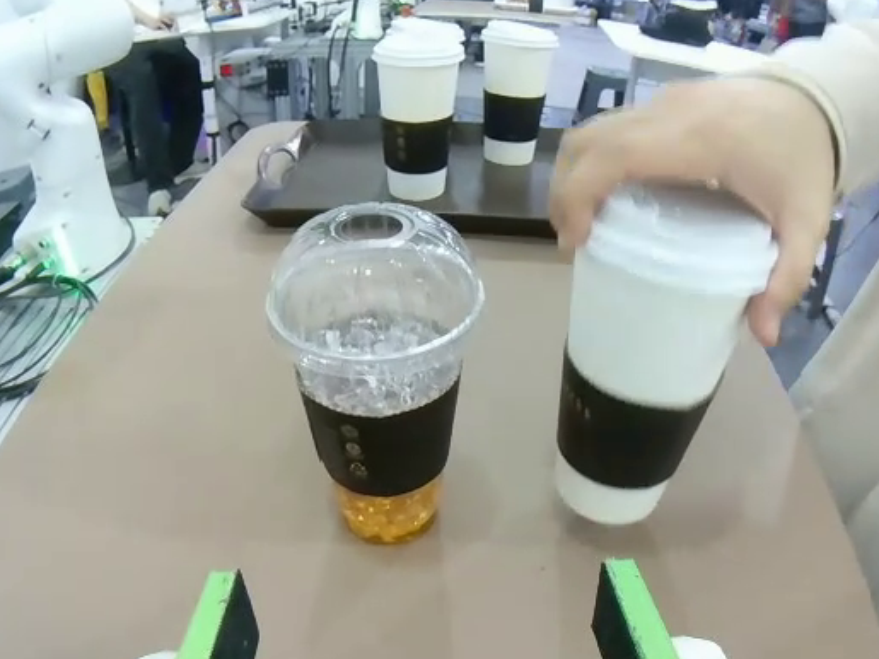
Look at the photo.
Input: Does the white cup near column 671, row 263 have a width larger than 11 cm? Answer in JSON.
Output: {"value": false}
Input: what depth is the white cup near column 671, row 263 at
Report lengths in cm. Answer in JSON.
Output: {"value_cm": 21.8}
